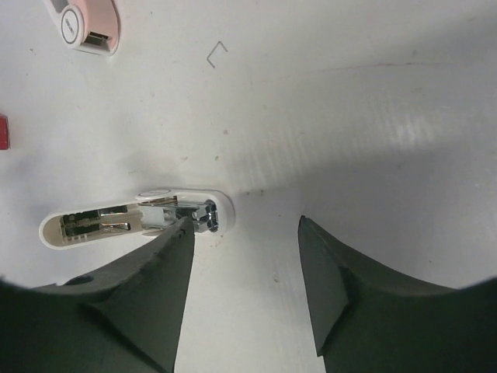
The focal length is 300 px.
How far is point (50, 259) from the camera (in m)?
0.35
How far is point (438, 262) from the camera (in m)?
0.12
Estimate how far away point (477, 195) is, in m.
0.11
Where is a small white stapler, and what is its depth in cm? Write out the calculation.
Position in the image: (87, 23)
Edge pixels: (57, 27), (118, 27)
Apparent size = 118 − 57 = 61 px
Physical size ≈ 3.9 cm
Depth = focal length × physical size / apparent size = 300 × 3.9 / 61 = 19.2 cm
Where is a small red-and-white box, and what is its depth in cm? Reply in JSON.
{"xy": [4, 123], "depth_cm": 34.5}
